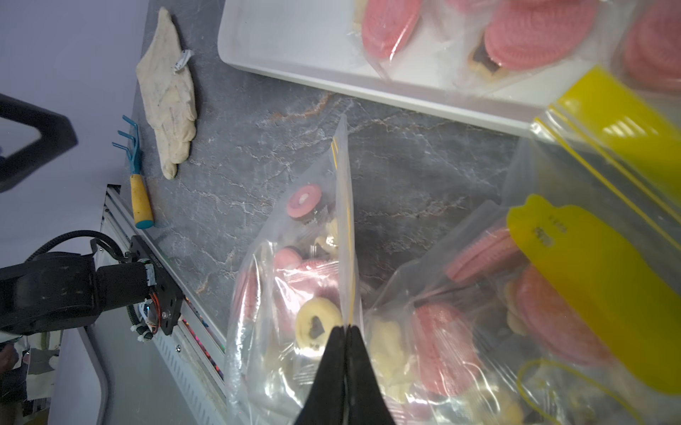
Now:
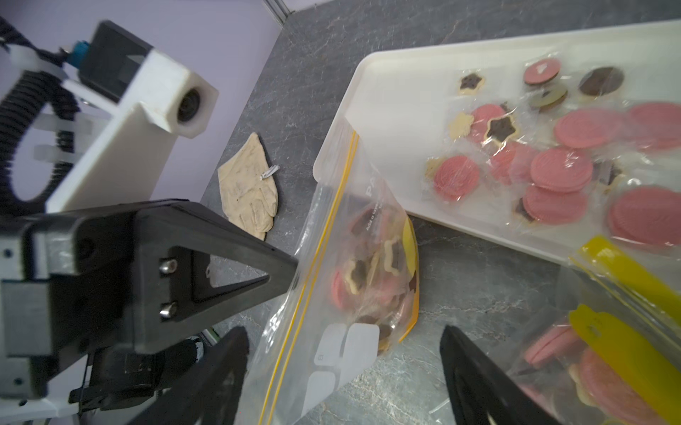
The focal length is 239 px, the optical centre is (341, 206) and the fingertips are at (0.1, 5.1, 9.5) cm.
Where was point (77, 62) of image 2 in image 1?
out of view
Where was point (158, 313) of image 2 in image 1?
out of view
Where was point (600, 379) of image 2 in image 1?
[538, 305]
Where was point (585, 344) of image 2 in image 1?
[524, 258]
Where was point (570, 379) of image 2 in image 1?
[501, 303]
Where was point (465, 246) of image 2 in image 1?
[401, 129]
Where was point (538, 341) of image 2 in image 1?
[467, 251]
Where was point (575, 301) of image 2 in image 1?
[527, 192]
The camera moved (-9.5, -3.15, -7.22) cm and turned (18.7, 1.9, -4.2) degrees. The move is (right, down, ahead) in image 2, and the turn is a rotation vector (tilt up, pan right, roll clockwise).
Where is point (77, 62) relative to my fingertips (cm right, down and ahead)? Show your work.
Match in image 1: out of view, so can't triangulate
Estimated depth ~ 11.3 cm
Right of the camera ~ -12.6 cm
Down from the camera ~ -6.4 cm
Offset = (right, down, depth) - fingertips = (-12.6, -6.4, 11.3) - (0.1, 5.1, 9.5) = (-12.7, -11.5, 1.8) cm
Is that point where the fingertips would close? no
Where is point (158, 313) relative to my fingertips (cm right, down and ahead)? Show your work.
Match in image 1: out of view, so can't triangulate
Estimated depth ~ 10.6 cm
Right of the camera ~ -8.2 cm
Down from the camera ~ 4.4 cm
Offset = (right, down, depth) - fingertips = (-8.2, 4.4, 10.6) - (0.1, 5.1, 9.5) = (-8.3, -0.7, 1.1) cm
Is that point where the fingertips would close? no
